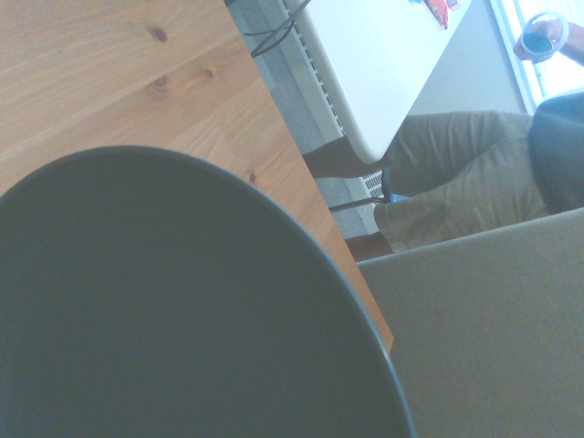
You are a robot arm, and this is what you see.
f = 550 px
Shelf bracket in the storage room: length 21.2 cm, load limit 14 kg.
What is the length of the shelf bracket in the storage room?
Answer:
21.2 cm
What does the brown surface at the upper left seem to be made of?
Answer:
It seems to be made of wood, with visible grain and knots.
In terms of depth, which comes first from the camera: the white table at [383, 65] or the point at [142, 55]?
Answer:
The point at [142, 55]
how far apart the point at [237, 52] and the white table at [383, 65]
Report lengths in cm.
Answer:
~42.1 centimetres
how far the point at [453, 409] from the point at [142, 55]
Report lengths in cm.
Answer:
~84.0 centimetres
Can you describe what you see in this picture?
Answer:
A large dark grey rounded shape covers the lower left in front of a wooden surface, with a white table, a grey panel and a seated person in khaki shorts holding a cup beyond it.
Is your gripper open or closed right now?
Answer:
Can't tell, no jaws clearly visible
